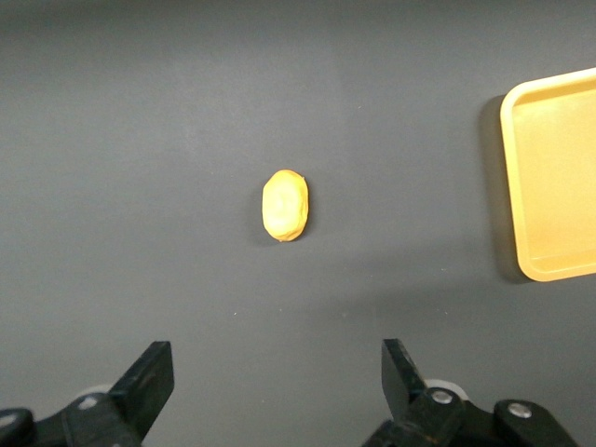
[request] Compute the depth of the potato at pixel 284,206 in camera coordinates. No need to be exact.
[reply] 46cm from the camera.
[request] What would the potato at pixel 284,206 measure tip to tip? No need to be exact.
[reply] I'd say 9cm.
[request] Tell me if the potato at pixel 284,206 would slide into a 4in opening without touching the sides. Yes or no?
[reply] Yes.
